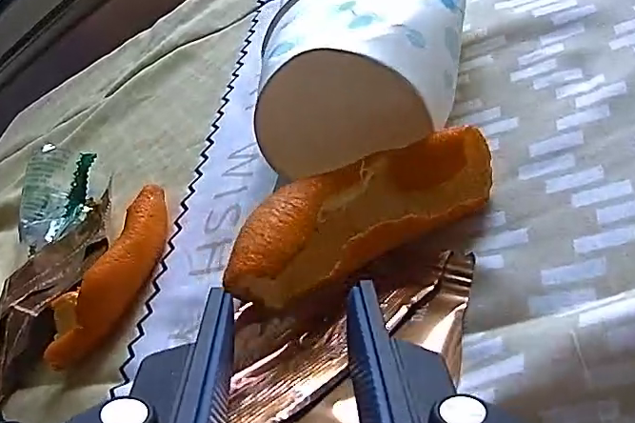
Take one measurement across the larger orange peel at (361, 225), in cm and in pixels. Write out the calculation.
Real size ~ 2.7 cm
Edge pixels: (332, 170), (379, 257)
Size in the image = sqrt((379 - 332)**2 + (257 - 170)**2) = 99 px
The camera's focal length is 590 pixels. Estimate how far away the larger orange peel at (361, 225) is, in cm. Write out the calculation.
Depth = focal length * real size / size in the image = 590 * 2.7 / 99 = 16.1 cm
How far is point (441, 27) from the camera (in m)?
0.169
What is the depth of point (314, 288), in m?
0.141
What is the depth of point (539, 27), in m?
0.183
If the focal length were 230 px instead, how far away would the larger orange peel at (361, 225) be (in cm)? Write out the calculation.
Depth = focal length * real size / size in the image = 230 * 2.7 / 99 = 6.3 cm
